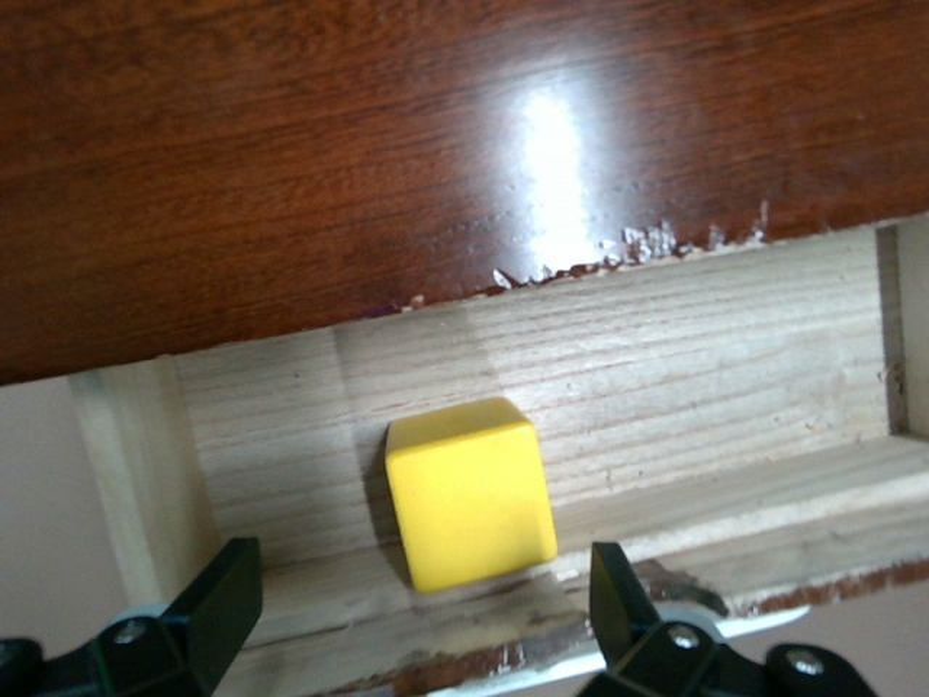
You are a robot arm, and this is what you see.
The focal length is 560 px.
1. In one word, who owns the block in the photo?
Unknown
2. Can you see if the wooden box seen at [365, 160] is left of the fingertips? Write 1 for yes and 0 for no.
1
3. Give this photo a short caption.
Yellow block in an open drawer
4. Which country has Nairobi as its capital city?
Kenya
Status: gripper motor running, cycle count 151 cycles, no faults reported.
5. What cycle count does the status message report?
151 cycles
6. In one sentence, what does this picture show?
A yellow block sits in an open, pale wooden drawer below a glossy reddish-brown wooden surface, with two black gripper fingers at the bottom edge.
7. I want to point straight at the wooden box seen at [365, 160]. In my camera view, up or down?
up
